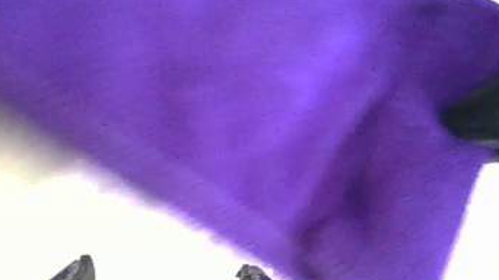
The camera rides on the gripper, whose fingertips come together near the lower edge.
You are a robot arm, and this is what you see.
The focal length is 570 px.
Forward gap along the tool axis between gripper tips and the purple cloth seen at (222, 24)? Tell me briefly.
Around 4.4 in to go.
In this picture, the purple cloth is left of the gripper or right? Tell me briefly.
Looks like right.
